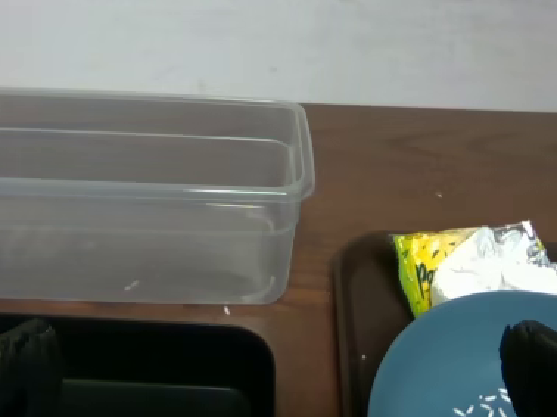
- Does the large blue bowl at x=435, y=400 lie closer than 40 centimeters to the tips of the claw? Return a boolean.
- True
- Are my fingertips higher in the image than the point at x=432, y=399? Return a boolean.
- True
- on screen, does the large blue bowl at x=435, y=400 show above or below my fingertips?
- Below
